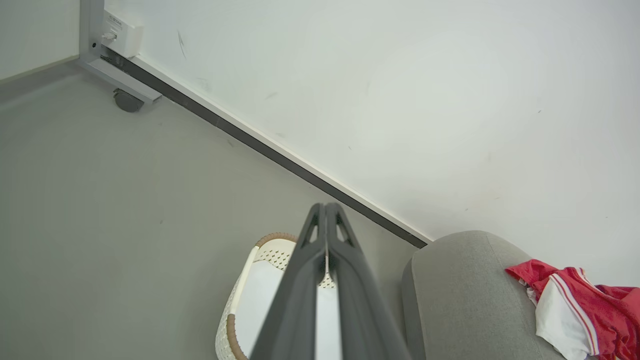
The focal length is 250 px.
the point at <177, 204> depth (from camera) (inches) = 21.6
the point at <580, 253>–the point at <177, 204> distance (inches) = 56.5
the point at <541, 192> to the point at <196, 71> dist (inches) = 44.9
